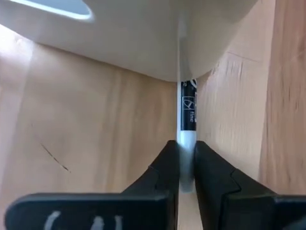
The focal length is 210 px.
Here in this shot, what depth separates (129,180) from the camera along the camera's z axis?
0.11 meters

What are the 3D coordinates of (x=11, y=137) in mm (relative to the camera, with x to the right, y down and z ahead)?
(-76, 12, 118)

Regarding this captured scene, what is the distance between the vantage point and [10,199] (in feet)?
0.37

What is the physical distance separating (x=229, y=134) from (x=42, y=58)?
0.11m

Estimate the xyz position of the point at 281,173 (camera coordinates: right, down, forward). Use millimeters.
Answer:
(69, 31, 105)

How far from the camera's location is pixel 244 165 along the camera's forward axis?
0.11 metres

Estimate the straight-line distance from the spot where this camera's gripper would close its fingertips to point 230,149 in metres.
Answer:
0.02

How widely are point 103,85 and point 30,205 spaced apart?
8.8 centimetres

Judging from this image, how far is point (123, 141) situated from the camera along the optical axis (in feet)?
0.37

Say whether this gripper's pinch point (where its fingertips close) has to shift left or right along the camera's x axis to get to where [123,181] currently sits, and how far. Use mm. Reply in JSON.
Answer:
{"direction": "left", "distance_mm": 35}

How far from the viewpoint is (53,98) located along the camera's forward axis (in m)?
0.12

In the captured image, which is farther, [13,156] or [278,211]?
[13,156]

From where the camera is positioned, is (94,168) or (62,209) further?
(94,168)

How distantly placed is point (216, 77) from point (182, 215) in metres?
0.08

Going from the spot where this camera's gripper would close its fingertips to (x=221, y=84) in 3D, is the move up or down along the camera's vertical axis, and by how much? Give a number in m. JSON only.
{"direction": "up", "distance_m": 0.037}

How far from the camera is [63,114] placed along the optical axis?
117 mm

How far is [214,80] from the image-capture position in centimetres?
11.4

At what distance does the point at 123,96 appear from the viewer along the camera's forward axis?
0.12 meters

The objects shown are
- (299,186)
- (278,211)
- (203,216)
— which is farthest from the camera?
(299,186)

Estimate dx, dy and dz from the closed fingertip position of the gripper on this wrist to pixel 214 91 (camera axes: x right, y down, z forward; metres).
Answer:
(0.015, -0.033, 0.005)

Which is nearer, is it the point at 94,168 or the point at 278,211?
the point at 278,211

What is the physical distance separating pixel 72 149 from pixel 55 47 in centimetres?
5.8

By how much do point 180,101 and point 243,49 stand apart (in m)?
0.05

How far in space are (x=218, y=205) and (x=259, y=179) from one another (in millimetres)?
56

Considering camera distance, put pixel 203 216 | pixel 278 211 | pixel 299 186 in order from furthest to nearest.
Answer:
pixel 299 186
pixel 203 216
pixel 278 211

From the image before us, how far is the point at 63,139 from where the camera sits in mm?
115

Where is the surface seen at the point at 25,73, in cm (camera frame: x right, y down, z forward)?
(-7.1, -2.3, 12.1)
